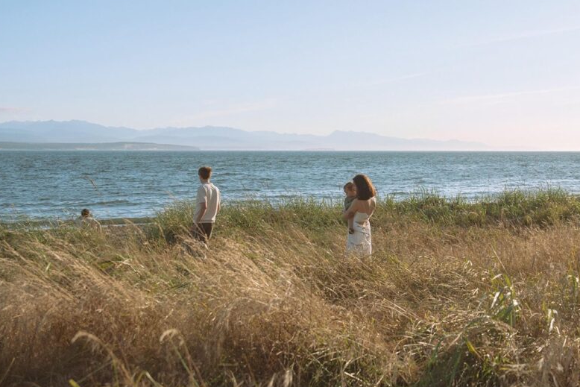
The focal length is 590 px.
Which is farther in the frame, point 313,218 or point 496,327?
point 313,218

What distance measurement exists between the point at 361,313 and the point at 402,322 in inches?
15.7

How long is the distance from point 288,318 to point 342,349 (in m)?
0.46

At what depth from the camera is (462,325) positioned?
180 inches

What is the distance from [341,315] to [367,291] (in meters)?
0.90

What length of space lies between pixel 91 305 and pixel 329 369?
72.7 inches

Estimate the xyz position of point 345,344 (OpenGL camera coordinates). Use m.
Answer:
(0.41, -1.12, -4.29)

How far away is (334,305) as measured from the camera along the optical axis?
5361mm

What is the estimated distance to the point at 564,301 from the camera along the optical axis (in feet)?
16.5

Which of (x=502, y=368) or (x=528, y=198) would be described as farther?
(x=528, y=198)

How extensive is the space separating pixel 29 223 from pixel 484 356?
998 cm

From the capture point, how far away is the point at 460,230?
12.2 m

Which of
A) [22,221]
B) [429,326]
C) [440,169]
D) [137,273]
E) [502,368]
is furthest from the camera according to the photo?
[440,169]

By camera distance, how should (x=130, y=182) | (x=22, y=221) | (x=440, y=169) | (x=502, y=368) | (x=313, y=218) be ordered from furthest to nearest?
(x=440, y=169) → (x=130, y=182) → (x=313, y=218) → (x=22, y=221) → (x=502, y=368)

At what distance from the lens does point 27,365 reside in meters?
4.19

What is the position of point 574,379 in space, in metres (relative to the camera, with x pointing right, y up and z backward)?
(1.93, -1.26, -3.84)

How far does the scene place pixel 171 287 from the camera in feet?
17.9

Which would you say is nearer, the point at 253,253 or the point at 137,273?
the point at 137,273

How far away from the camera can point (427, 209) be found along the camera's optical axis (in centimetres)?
1679

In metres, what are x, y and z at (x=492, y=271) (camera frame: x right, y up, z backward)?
(2.04, -0.79, -5.79)

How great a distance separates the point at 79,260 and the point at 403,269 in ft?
11.0

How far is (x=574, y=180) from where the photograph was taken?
4824 cm

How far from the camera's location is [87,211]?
461 inches
